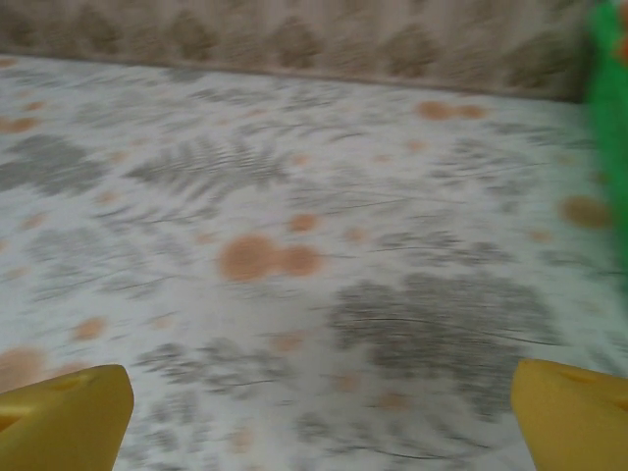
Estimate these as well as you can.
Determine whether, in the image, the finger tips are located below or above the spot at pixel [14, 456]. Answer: Above.
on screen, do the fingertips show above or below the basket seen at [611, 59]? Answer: Below.
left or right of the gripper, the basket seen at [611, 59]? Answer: Right.
